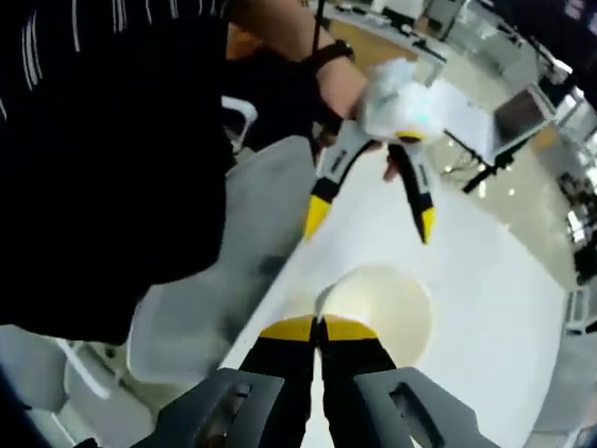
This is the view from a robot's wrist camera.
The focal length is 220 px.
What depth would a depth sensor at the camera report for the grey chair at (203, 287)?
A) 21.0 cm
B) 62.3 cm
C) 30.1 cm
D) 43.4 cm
C)
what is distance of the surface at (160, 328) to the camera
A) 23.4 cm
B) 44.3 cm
A)
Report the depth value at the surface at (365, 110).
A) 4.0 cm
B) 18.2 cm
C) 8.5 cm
B)
